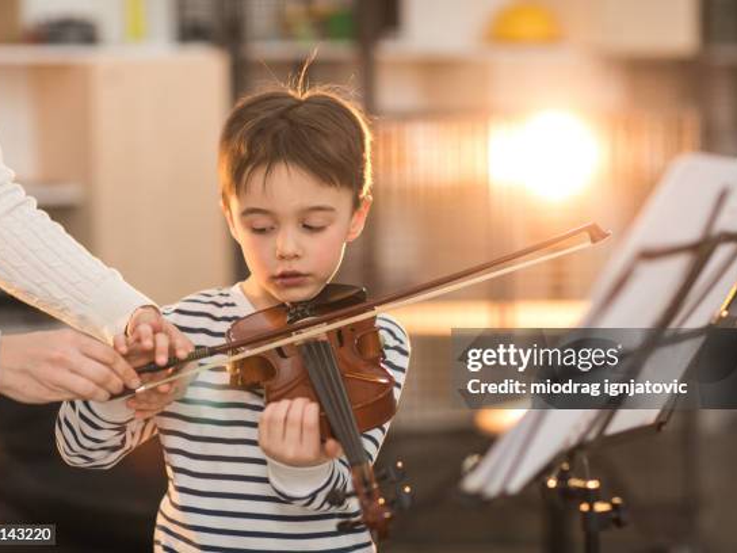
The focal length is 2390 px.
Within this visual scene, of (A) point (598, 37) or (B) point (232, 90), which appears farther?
(A) point (598, 37)

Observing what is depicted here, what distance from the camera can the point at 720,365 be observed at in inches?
76.9

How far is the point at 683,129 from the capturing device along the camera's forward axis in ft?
15.5

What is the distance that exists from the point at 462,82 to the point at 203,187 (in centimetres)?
138

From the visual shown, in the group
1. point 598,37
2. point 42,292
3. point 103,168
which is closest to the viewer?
point 42,292

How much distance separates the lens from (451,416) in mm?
5330

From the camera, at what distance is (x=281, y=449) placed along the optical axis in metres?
1.46

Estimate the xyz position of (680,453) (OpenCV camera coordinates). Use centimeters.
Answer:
(69, 39, 526)

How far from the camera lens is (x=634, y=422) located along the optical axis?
195 cm

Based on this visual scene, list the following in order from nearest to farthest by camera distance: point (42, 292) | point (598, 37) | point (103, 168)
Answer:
point (42, 292), point (103, 168), point (598, 37)

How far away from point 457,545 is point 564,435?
2.80 meters

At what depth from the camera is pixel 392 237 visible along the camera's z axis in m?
4.98

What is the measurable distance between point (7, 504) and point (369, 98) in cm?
180

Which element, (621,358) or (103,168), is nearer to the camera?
(621,358)

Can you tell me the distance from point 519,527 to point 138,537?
190cm

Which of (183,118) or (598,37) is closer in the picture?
(183,118)

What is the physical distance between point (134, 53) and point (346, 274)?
1.98 ft

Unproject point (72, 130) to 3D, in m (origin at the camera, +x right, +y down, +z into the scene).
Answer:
(-0.58, -0.29, 4.68)

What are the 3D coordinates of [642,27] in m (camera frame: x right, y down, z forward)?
(0.60, -0.55, 5.26)

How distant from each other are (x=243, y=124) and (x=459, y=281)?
0.19 metres

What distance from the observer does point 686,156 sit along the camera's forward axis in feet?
15.3

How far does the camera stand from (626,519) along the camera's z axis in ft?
6.75

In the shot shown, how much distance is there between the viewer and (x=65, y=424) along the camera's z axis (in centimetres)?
162
